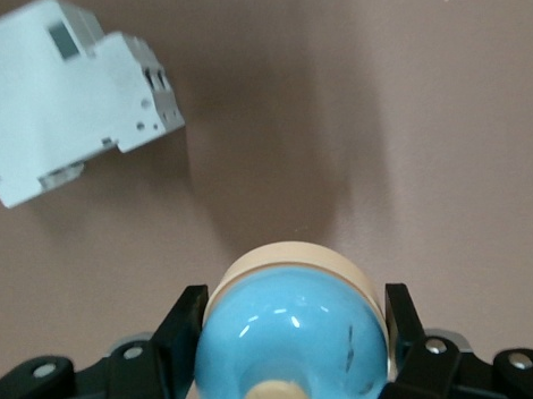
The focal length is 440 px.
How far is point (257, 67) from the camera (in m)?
0.21
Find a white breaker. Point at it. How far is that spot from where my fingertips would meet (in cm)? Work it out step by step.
Where the fingertips would meet: at (295, 302), depth ~ 16.4 cm
White breaker: at (68, 92), depth ~ 17.2 cm
Forward = object depth - fingertip depth = 17.2 - 16.4 = 0.8 cm
Right of the fingertips ~ -9.0 cm
Down from the fingertips ~ -8.0 cm
Distance = sqrt(forward**2 + right**2 + down**2) = sqrt(0.8**2 + (-9.0)**2 + (-8.0)**2) = 12.1 cm
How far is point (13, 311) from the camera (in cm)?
21.5
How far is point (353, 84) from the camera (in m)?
0.21
